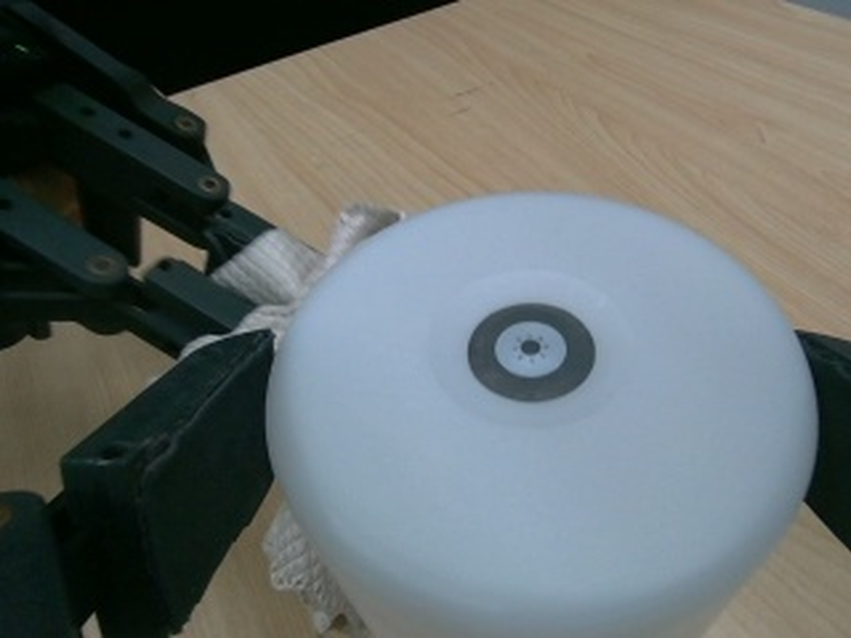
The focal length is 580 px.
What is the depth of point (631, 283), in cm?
8.5
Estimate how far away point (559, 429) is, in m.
0.069
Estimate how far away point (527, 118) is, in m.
0.370
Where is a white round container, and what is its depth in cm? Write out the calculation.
Pixel: (543, 394)
Edges: (269, 414), (815, 414)
Span in pixels = 815 - 269 = 546 px
Real span ≈ 7.0 cm
Distance = focal length * real span / span in pixels = 580 * 7.0 / 546 = 7.4 cm
